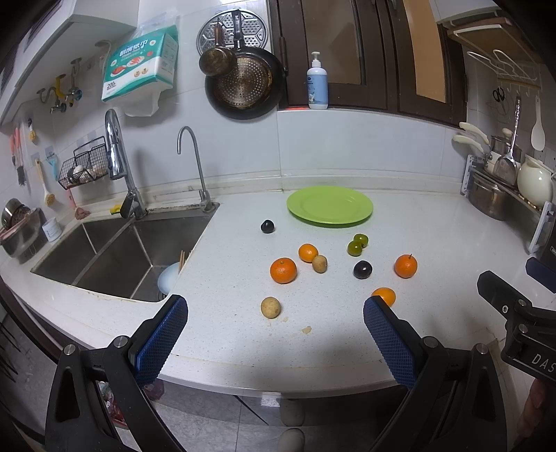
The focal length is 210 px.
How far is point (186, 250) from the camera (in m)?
0.66
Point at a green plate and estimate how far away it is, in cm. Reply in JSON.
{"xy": [317, 204], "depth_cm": 54.5}
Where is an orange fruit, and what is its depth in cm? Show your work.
Pixel: (282, 269)
Edges: (270, 270), (296, 270)
Size in the image = 296 - 270 = 26 px
True size ≈ 4.0 cm
Depth = focal length · true size / size in the image = 210 · 4.0 / 26 = 32.3 cm
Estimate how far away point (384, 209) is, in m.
0.51
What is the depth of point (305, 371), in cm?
20.7
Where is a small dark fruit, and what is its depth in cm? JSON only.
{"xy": [364, 269], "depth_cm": 31.0}
